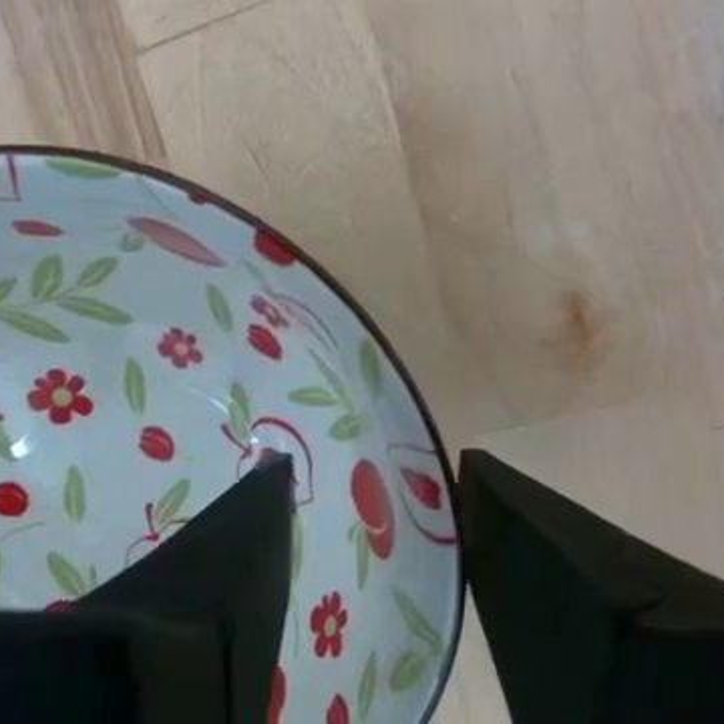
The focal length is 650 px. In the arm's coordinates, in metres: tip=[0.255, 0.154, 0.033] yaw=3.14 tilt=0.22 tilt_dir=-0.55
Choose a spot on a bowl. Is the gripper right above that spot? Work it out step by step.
Bowl: pixel (33, 340)
Going straight down, the gripper lands at: (367, 475)
Gap right in the picture ≈ -0.058 m
Gap up in the picture ≈ 0.021 m
Picture right, in the arm's axes = (cos(yaw), sin(yaw)) = (cos(3.14), sin(3.14)) = (-1.000, 0.002)
Picture up, in the arm's axes = (-sin(yaw), cos(yaw)) = (-0.002, -1.000)
Move = gap right × picture right + gap up × picture up = -0.058 × (-1.000, 0.002) + 0.021 × (-0.002, -1.000) = (0.058, -0.021) m
Target = tip + move = (0.255, 0.154) + (0.058, -0.021) = (0.313, 0.133) m
Distance to move = √(0.058² + (-0.021)²) = 0.062 m
Lined up (within 0.02 m)? 0.062 ≥ 0.02, so no
